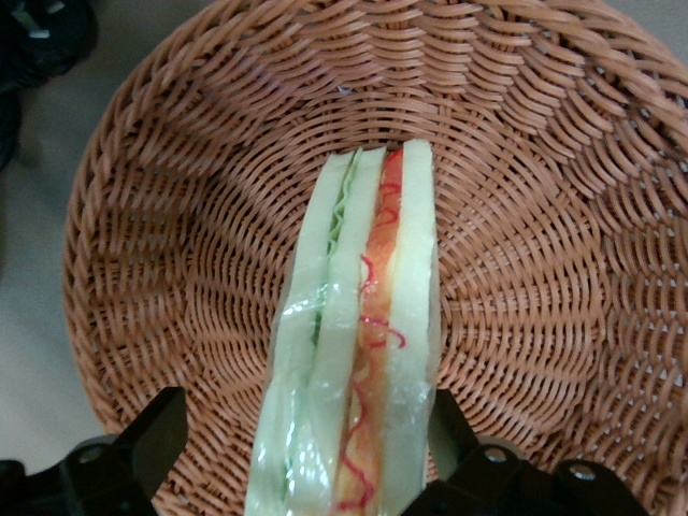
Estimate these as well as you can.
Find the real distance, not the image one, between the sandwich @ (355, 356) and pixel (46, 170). 236 millimetres
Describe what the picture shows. A black two-fingered gripper is at a wrapped sandwich with green and orange-red filling and red squiggles, seen from above against a round brown wicker basket on a grey surface.
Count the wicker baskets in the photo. There is one wicker basket.
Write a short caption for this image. A plastic-wrapped sandwich held by a gripper over a woven basket.
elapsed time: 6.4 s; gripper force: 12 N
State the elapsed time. 6.4 s
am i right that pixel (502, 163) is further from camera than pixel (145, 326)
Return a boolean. false
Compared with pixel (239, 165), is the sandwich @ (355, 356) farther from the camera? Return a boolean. false
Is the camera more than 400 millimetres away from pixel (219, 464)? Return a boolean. false
